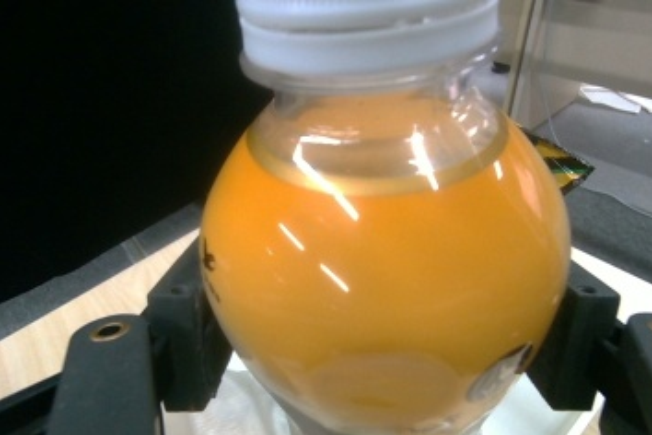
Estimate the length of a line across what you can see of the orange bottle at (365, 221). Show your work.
Real size: about 6.4 cm
Edge pixels: (203, 221), (568, 221)
Apparent size = 568 - 203 = 365 px
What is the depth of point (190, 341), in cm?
7.4
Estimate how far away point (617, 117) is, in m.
1.75
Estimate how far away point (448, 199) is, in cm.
5.8
